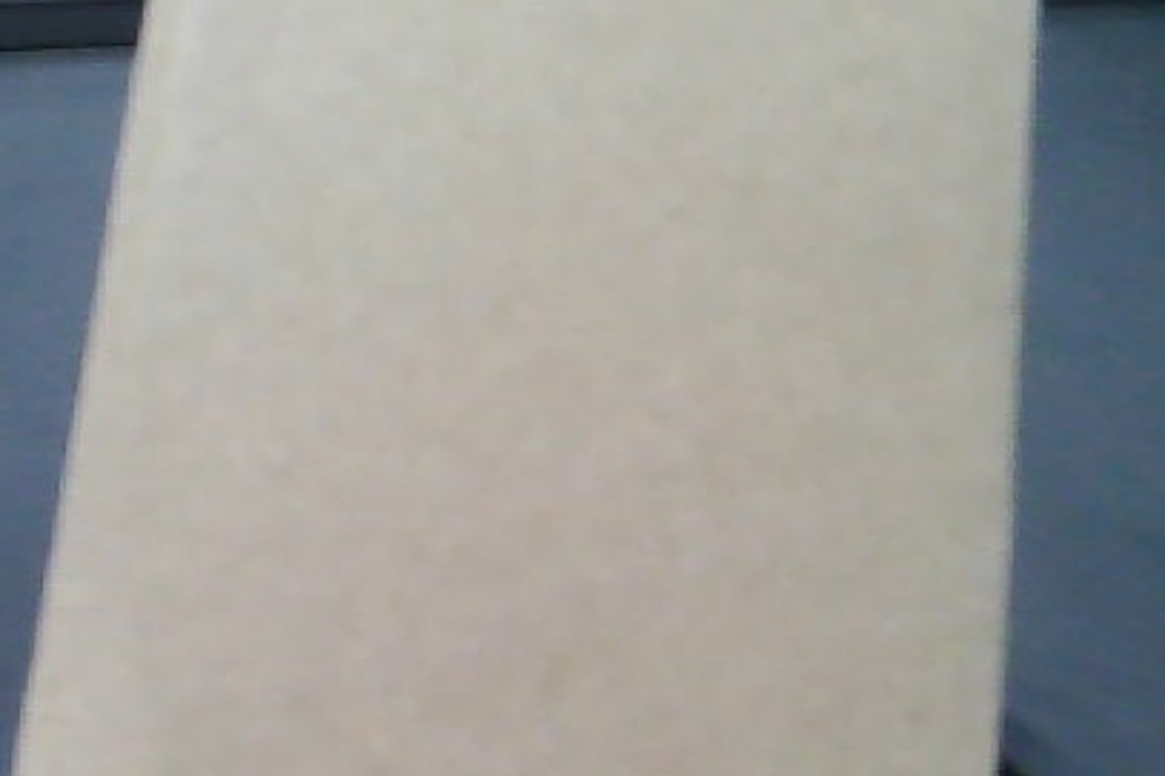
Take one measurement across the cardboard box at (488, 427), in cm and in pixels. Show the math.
Actual size ≈ 5.4 cm
Edges: (80, 403), (1011, 459)
Size in the image = √((1011 − 80)² + (459 − 403)²) = 933 px
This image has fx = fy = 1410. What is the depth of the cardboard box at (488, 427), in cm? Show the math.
Depth = focal length × actual size ÷ size in the image = 1410 × 5.4 ÷ 933 = 8.2 cm
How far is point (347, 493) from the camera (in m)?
0.082
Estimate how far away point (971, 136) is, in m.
0.084
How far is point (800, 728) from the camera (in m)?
0.079
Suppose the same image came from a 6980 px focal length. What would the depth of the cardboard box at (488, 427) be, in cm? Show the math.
Depth = focal length × actual size ÷ size in the image = 6980 × 5.4 ÷ 933 = 40.4 cm
